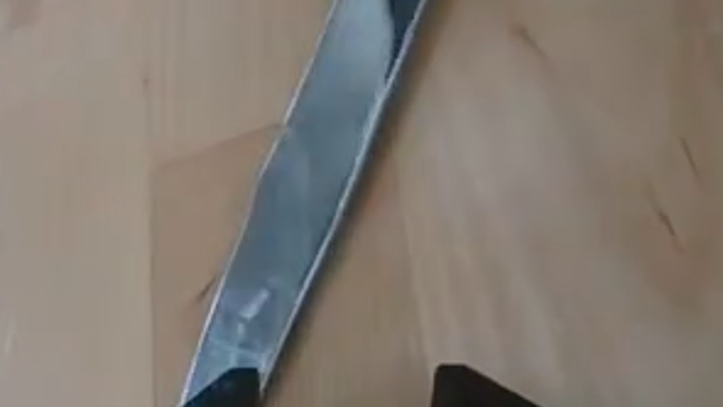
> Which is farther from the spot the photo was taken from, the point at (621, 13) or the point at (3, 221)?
the point at (3, 221)
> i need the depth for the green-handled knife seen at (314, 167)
roughly 4.7 inches
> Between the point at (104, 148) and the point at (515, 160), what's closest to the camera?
the point at (515, 160)
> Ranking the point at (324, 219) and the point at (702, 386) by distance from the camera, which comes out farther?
the point at (324, 219)
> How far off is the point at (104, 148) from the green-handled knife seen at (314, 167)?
roughly 1.8 inches
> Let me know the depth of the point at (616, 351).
roughly 3.8 inches
